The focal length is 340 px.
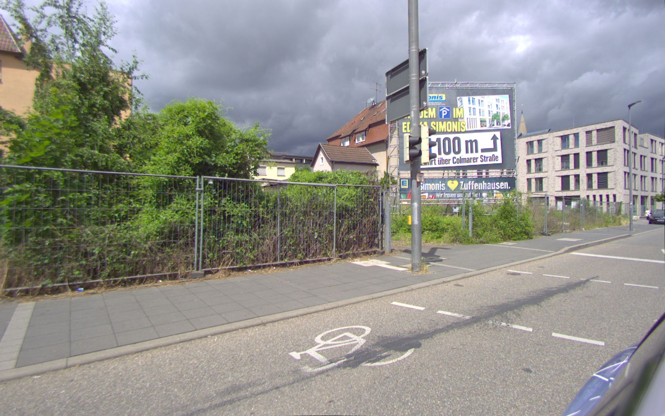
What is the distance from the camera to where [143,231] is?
21.8ft

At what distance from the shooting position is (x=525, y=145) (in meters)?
64.0

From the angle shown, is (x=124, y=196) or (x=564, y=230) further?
(x=564, y=230)

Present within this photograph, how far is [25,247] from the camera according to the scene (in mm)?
5449

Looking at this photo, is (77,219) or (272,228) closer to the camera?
(77,219)

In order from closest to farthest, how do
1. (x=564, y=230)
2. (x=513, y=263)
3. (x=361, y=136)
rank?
1. (x=513, y=263)
2. (x=564, y=230)
3. (x=361, y=136)

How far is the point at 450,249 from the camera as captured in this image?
11.1 m

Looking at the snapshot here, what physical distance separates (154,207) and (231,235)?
180cm

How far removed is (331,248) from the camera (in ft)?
29.4

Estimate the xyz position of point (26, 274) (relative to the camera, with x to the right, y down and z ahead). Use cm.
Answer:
(-471, 105, 537)

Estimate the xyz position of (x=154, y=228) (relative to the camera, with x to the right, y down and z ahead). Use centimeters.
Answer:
(-340, 46, 672)

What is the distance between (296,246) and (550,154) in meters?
65.9

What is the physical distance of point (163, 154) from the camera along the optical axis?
7.08m

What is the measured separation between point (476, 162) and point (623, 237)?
7.39m

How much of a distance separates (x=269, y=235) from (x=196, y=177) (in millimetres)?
2020

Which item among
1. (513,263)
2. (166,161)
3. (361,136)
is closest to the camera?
(166,161)

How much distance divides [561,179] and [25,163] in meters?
69.4

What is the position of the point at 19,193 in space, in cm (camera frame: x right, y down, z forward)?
(-506, -17, 563)

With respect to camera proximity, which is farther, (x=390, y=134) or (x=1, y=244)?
(x=390, y=134)

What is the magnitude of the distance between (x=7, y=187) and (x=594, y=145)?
6837cm

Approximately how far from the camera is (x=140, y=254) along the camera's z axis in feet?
20.7

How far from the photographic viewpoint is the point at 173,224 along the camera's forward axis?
6.80m

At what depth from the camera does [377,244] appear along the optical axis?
409 inches
